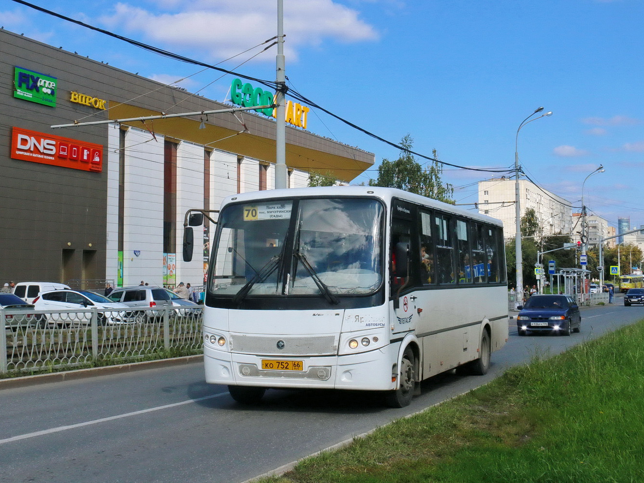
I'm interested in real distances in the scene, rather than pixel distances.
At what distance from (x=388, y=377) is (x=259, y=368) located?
153 centimetres

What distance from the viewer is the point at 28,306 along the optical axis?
89.7ft

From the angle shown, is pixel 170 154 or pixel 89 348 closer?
pixel 89 348

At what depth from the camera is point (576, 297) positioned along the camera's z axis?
52201 millimetres

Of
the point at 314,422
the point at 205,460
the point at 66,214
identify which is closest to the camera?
the point at 205,460

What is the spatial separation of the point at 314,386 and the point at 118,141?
3921 centimetres

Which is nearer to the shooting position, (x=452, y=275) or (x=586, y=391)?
(x=586, y=391)

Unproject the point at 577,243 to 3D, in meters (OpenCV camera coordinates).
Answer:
(18.99, 0.18, 53.66)

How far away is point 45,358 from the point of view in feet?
42.9

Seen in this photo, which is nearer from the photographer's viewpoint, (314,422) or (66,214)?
(314,422)

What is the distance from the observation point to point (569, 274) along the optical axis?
49591 millimetres

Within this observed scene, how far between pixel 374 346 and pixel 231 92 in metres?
39.4

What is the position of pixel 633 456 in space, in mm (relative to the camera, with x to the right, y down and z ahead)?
(2464, 1700, 5715)

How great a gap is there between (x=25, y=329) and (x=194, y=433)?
6339 millimetres

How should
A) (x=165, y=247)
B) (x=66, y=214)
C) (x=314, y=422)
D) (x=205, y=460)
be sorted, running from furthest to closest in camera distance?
(x=165, y=247) > (x=66, y=214) > (x=314, y=422) > (x=205, y=460)

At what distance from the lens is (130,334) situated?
15156mm

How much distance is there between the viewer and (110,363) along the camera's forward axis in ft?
47.5

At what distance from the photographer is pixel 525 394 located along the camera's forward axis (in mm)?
9424

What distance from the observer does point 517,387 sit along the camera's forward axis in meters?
10.1

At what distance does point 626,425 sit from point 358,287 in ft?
10.5

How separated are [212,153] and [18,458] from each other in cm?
4818

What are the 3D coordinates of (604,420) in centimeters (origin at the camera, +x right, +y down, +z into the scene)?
(280, 178, 717)

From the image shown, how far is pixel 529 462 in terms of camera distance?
555cm
